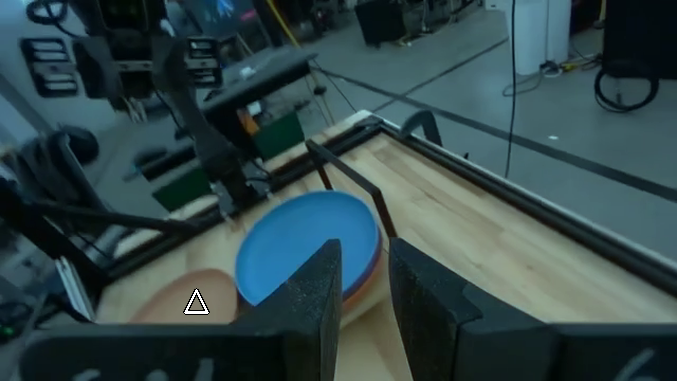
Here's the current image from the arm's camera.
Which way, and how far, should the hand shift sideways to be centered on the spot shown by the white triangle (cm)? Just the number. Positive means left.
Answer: 20.5
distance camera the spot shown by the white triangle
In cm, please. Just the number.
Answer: 47.6
